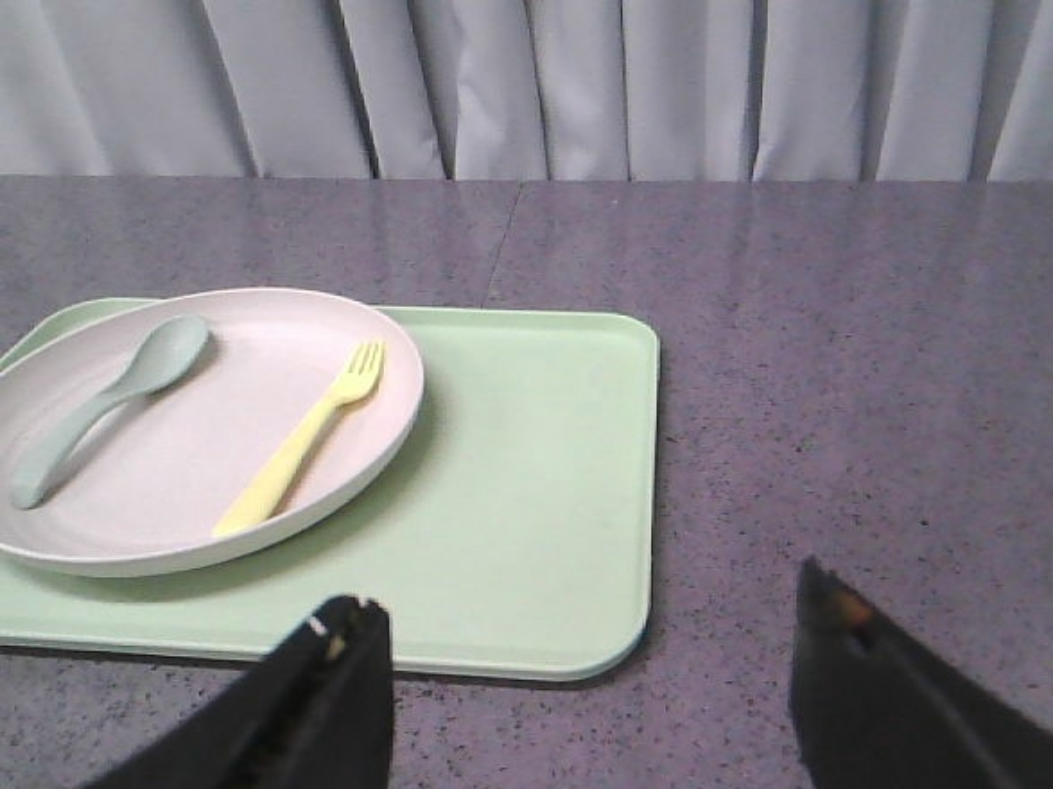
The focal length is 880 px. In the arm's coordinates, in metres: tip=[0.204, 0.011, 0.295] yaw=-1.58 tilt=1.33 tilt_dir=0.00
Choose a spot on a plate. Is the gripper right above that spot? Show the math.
Plate: pixel (162, 467)
Spot straight below the gripper: below the picture
Error right in the picture ~ -0.216 m
Error up in the picture ~ 0.270 m
Picture right, in the arm's axes = (cos(yaw), sin(yaw)) = (cos(-1.58), sin(-1.58)) = (-0.009, -1.000)
Picture up, in the arm's axes = (-sin(yaw), cos(yaw)) = (1.000, -0.009)
Move = error right * picture right + error up * picture up = -0.216 * (-0.009, -1.000) + 0.270 * (1.000, -0.009) = (0.272, 0.214) m
New position = tip + move = (0.204, 0.011) + (0.272, 0.214) = (0.476, 0.225) m
Length of the move = sqrt(0.272**2 + 0.214**2) = 0.346 m
Lined up (within 0.02 m)? 0.346 >= 0.02, so no
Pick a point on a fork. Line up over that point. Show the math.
Fork: pixel (257, 502)
Spot straight below the gripper: below the picture
Error right in the picture ~ -0.157 m
Error up in the picture ~ 0.233 m
Picture right, in the arm's axes = (cos(yaw), sin(yaw)) = (cos(-1.58), sin(-1.58)) = (-0.009, -1.000)
Picture up, in the arm's axes = (-sin(yaw), cos(yaw)) = (1.000, -0.009)
Move = error right * picture right + error up * picture up = -0.157 * (-0.009, -1.000) + 0.233 * (1.000, -0.009) = (0.234, 0.155) m
New position = tip + move = (0.204, 0.011) + (0.234, 0.155) = (0.438, 0.166) m
Length of the move = sqrt(0.234**2 + 0.155**2) = 0.281 m
Lined up already (within 0.02 m)? 0.281 >= 0.02, so no
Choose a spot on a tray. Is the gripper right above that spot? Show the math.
Tray: pixel (499, 537)
Spot straight below the gripper: below the picture
Error right in the picture ~ -0.047 m
Error up in the picture ~ 0.218 m
Picture right, in the arm's axes = (cos(yaw), sin(yaw)) = (cos(-1.58), sin(-1.58)) = (-0.009, -1.000)
Picture up, in the arm's axes = (-sin(yaw), cos(yaw)) = (1.000, -0.009)
Move = error right * picture right + error up * picture up = -0.047 * (-0.009, -1.000) + 0.218 * (1.000, -0.009) = (0.218, 0.045) m
New position = tip + move = (0.204, 0.011) + (0.218, 0.045) = (0.422, 0.056) m
Length of the move = sqrt(0.218**2 + 0.045**2) = 0.223 m
Lined up (within 0.02 m)? 0.223 >= 0.02, so no
